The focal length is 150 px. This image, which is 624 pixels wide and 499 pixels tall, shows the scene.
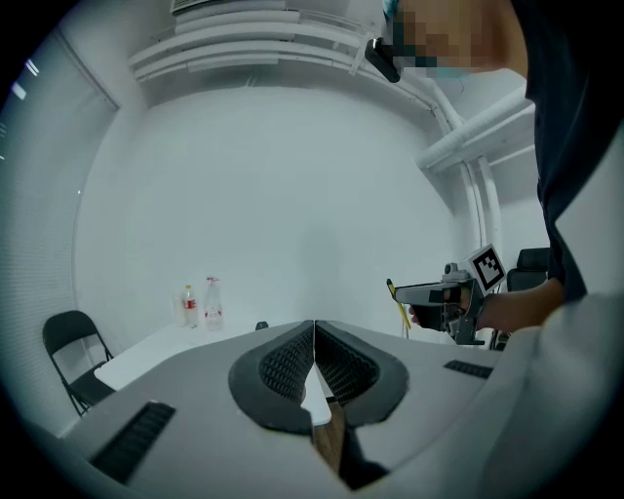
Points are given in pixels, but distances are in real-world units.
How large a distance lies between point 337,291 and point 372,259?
1.106 feet

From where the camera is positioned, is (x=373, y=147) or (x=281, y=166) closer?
(x=281, y=166)

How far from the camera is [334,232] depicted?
92.9 centimetres

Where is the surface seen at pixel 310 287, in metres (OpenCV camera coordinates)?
(-0.012, 0.232, 0.869)

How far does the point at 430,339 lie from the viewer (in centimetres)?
110.9

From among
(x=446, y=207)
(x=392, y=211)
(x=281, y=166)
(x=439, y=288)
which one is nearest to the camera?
(x=439, y=288)

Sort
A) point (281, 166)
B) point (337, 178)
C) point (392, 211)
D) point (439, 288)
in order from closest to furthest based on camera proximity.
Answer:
point (439, 288)
point (281, 166)
point (337, 178)
point (392, 211)

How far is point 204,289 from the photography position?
2.341ft

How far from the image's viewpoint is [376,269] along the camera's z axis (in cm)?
98.8

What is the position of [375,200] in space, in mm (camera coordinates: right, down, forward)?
(476, -364, 1027)

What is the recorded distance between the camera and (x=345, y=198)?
0.966m

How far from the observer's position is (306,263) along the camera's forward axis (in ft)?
2.864

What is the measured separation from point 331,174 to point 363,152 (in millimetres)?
399

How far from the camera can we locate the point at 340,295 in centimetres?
91.0

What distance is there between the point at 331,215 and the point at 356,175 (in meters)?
0.391

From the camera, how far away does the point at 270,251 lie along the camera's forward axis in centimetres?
82.9

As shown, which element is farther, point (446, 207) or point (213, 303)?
point (446, 207)

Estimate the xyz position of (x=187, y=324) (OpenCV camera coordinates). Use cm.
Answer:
(-72.8, 44.2, 64.8)

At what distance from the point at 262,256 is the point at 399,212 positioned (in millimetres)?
1077

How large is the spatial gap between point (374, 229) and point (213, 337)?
3.899 ft

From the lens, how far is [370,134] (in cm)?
108.5

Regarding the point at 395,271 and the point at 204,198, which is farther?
the point at 395,271

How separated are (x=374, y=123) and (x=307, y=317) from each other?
5.898ft
